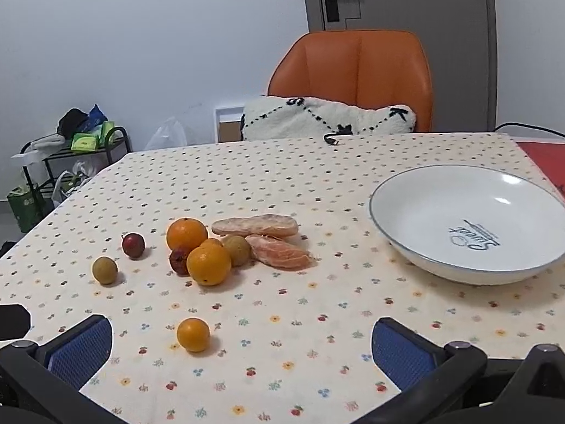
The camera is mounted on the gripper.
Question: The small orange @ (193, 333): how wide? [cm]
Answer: roughly 2.5 cm

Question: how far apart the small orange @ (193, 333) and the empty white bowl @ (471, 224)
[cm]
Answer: roughly 30.0 cm

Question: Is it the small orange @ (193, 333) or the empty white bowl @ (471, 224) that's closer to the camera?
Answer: the small orange

